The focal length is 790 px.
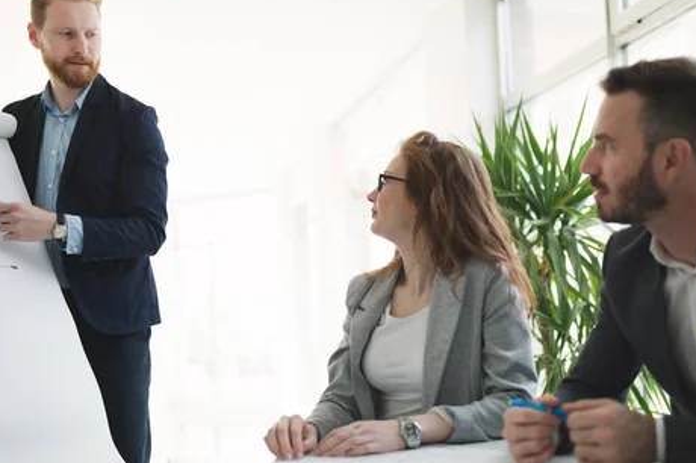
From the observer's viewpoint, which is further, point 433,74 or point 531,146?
point 433,74

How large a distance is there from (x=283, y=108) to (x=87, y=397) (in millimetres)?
6453

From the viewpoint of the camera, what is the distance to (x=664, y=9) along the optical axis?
3.76 meters

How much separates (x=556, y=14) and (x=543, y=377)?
96.9 inches

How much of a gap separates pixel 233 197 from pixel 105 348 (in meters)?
11.1

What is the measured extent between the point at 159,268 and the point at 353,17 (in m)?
8.22

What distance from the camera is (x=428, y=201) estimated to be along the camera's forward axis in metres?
1.89

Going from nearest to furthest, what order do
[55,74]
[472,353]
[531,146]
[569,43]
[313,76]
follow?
1. [472,353]
2. [55,74]
3. [531,146]
4. [569,43]
5. [313,76]

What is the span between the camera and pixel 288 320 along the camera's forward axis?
11646 millimetres

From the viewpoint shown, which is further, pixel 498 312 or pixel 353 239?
pixel 353 239

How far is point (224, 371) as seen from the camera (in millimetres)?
13441

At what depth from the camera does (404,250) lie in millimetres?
1907

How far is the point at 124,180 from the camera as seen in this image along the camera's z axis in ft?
6.84

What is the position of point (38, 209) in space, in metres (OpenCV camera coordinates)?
(-0.72, -0.05, 1.85)

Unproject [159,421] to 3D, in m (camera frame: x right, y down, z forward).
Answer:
(-2.48, 2.50, 10.34)

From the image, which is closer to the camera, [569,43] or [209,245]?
[569,43]

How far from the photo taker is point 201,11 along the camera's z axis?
544 cm

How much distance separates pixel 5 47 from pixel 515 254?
524 centimetres

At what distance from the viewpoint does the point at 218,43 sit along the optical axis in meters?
6.11

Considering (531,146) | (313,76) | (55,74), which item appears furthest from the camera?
(313,76)

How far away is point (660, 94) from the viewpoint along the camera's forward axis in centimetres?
123

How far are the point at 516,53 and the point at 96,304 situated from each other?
3.98 metres

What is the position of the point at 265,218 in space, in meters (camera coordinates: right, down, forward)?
(-1.36, -0.21, 13.05)
